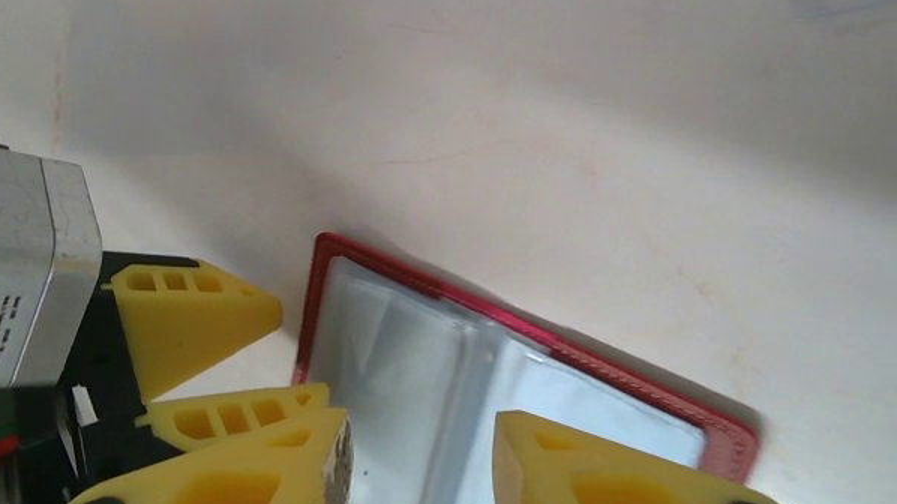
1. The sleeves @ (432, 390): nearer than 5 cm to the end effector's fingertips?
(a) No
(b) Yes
a
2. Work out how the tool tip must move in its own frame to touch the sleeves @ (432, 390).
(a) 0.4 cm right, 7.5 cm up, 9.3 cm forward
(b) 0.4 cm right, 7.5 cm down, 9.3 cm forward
b
